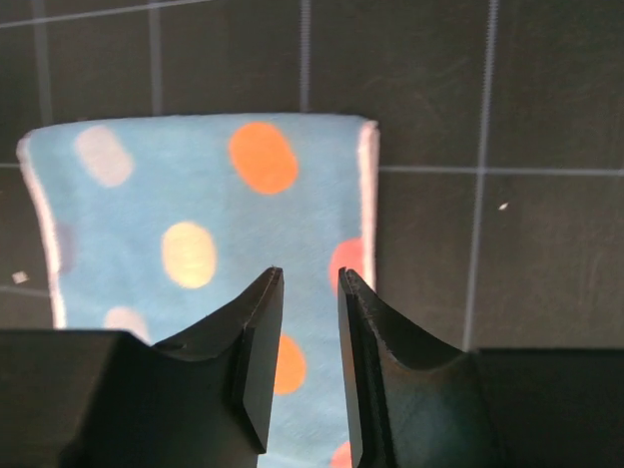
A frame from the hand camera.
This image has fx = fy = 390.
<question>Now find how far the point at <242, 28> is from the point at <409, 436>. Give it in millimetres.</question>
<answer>A string stretched from the point at <409, 436> to the point at <242, 28> would measure 255 millimetres.</answer>
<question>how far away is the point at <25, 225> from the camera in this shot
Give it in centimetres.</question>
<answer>Seen from the camera, the point at <25, 225> lies at a depth of 32.8 centimetres.</answer>
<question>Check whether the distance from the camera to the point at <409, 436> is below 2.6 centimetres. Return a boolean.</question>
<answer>false</answer>
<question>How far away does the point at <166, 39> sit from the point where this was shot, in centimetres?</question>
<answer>In this image, the depth of the point at <166, 39> is roughly 26.3 centimetres.</answer>
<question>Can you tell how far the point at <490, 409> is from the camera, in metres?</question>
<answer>Looking through the camera, the point at <490, 409> is about 0.031 metres away.</answer>
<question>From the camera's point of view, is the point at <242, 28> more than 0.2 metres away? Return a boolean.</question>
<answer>true</answer>
